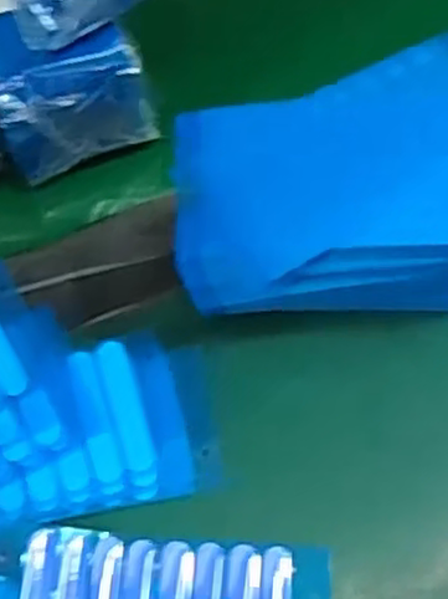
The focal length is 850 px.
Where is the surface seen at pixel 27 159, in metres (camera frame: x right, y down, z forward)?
(-0.082, -0.059, 0.355)

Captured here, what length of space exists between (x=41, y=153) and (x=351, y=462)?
178 millimetres

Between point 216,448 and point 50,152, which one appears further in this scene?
point 50,152

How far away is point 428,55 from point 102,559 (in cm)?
21.7

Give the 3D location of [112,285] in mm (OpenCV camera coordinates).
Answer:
(-45, -6, 345)

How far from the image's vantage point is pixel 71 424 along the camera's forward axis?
0.311 meters

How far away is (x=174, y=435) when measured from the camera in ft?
1.039

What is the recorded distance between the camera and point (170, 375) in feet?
1.070

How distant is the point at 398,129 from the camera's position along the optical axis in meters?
0.306

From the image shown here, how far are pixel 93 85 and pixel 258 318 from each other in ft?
0.376

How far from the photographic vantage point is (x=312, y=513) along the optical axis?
323 millimetres

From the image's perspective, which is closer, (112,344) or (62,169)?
(112,344)

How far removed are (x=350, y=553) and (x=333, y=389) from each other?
0.062 meters

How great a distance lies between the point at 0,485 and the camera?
0.303 m

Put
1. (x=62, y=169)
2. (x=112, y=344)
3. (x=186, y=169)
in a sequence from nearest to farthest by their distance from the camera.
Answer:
1. (x=186, y=169)
2. (x=112, y=344)
3. (x=62, y=169)

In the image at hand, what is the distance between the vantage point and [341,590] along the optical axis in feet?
1.028

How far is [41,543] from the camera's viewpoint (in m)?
0.300

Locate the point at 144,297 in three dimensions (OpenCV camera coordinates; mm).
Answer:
(-32, -1, 341)

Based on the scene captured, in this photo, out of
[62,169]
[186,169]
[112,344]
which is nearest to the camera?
[186,169]

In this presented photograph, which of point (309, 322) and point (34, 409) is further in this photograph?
point (309, 322)

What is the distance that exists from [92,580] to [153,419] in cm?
6.1

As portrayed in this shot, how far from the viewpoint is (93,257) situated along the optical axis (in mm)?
351

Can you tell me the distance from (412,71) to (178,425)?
15.6 centimetres
